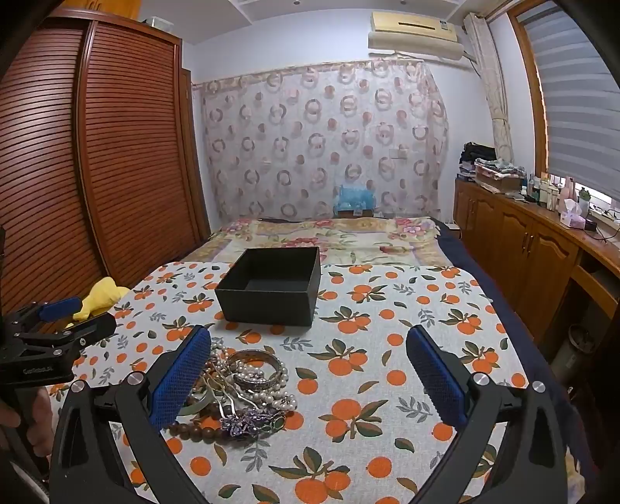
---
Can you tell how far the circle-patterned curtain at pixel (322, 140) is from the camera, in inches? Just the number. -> 76.5
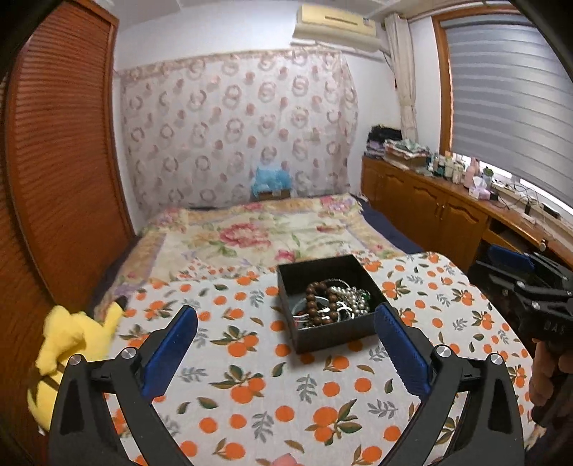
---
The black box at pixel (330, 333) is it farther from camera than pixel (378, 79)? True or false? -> false
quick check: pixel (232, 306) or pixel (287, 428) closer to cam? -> pixel (287, 428)
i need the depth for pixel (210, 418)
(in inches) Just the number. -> 7.1
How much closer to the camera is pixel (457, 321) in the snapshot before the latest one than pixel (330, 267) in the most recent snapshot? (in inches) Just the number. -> 3.1
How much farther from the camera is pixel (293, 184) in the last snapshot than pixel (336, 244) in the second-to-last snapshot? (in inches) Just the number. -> 34.9
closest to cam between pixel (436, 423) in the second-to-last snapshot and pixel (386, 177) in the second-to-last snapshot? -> pixel (436, 423) in the second-to-last snapshot
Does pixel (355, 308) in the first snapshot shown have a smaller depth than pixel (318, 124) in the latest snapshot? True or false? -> true
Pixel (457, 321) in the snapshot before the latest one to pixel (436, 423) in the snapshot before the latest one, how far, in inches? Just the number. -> 6.3
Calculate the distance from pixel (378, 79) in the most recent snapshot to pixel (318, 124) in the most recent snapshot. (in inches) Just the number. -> 36.3
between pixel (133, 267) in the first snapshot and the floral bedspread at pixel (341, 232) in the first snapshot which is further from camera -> floral bedspread at pixel (341, 232) in the first snapshot
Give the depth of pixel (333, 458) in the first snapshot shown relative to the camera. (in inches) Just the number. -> 6.0
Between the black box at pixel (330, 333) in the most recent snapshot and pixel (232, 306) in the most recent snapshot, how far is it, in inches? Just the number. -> 6.5
